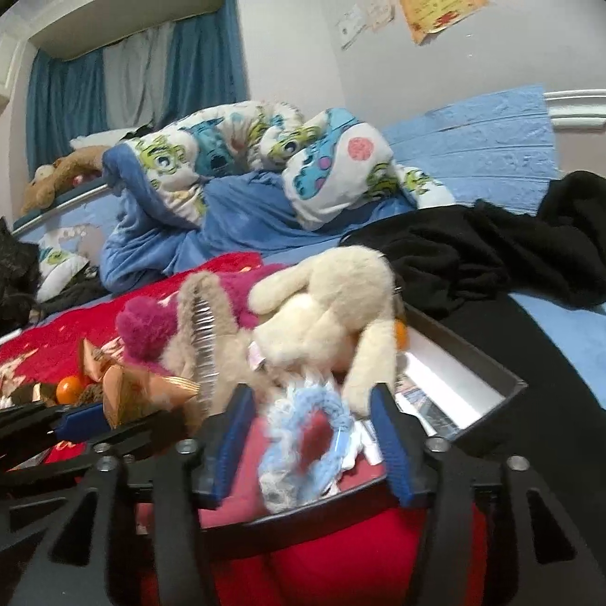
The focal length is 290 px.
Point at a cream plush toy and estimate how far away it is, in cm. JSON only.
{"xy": [338, 293], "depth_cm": 16.8}
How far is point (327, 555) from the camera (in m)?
0.091
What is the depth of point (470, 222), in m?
0.292
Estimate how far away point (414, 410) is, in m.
0.151
